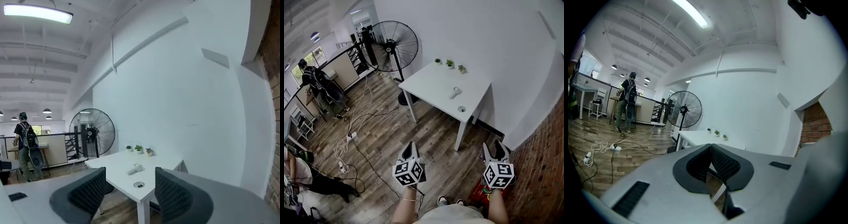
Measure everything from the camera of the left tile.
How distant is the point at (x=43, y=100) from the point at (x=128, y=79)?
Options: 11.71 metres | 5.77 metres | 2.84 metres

5.77 metres

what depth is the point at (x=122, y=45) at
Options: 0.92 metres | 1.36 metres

1.36 metres

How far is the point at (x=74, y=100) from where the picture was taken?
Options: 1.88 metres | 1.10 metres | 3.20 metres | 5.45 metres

3.20 metres

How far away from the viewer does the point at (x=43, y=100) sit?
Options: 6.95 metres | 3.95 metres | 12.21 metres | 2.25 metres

3.95 metres

